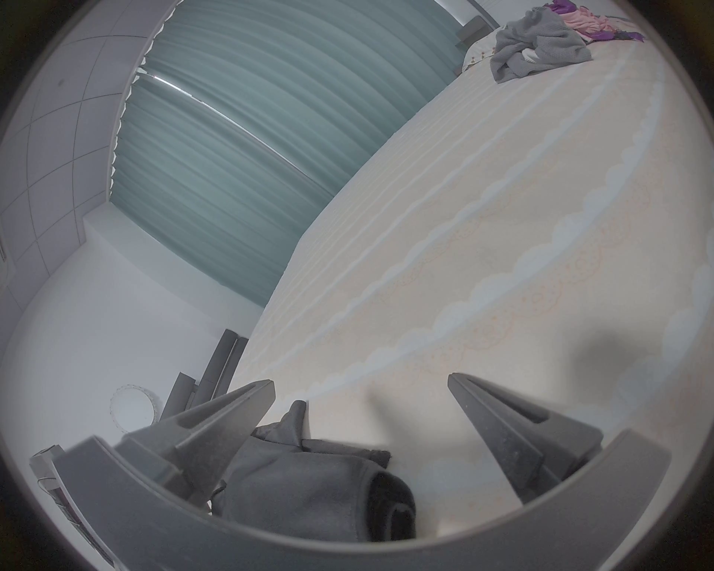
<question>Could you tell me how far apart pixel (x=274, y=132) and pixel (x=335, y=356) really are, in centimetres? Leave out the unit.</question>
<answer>159.2</answer>
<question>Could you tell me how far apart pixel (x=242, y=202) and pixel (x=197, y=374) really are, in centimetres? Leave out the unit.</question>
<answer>168.3</answer>
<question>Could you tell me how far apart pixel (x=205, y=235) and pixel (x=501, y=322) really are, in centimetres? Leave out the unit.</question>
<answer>225.4</answer>
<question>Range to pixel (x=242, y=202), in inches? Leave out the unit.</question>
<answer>55.8</answer>
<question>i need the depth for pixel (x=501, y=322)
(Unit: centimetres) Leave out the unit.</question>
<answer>7.8</answer>
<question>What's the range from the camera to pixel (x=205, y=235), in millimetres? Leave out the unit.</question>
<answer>1595</answer>
